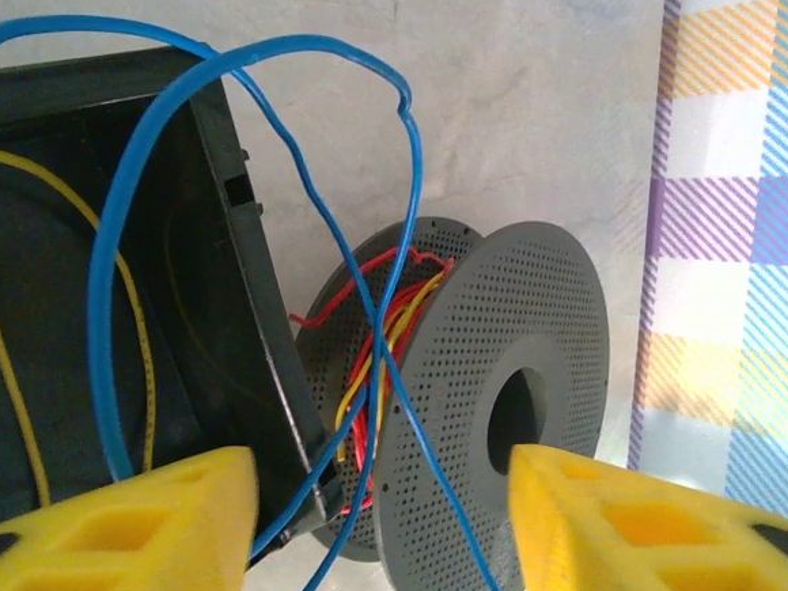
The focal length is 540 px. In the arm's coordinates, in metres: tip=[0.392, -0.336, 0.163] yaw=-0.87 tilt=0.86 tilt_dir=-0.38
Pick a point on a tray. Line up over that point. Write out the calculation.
Tray: at (242, 256)
Going straight down, the gripper lands at: (102, 350)
Offset right in the image: about 0.008 m
Offset up in the image: about 0.035 m
Image right, in the arm's axes = (cos(yaw), sin(yaw)) = (cos(-0.87), sin(-0.87)) = (0.645, -0.764)
Image up, in the arm's axes = (-sin(yaw), cos(yaw)) = (0.764, 0.645)
Move = offset right * image right + offset up * image up = 0.008 * (0.645, -0.764) + 0.035 * (0.764, 0.645) = (0.032, 0.016) m
New position = tip + move = (0.392, -0.336) + (0.032, 0.016) = (0.424, -0.320) m
Distance to move = sqrt(0.032^2 + 0.016^2) = 0.036 m
Already lined up (within 0.02 m)? 0.036 >= 0.02, so no
